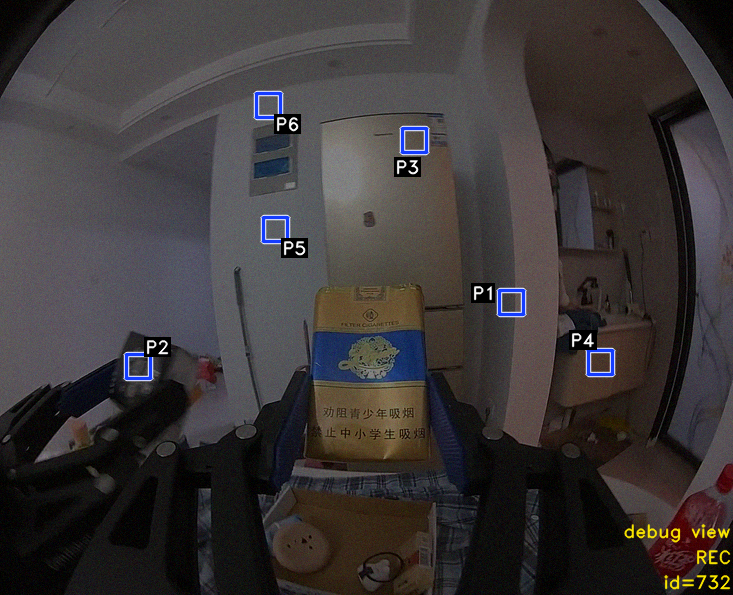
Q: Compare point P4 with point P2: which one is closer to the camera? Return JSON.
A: {"answer": "point P2"}
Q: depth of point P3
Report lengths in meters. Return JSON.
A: {"answer_m": 0.987}
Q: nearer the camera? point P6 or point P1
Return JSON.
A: {"answer": "point P1"}
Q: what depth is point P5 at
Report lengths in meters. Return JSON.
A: {"answer_m": 1.608}
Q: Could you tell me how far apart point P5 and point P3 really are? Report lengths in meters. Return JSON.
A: {"answer_m": 0.991}
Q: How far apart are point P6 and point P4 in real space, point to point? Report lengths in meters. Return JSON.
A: {"answer_m": 2.581}
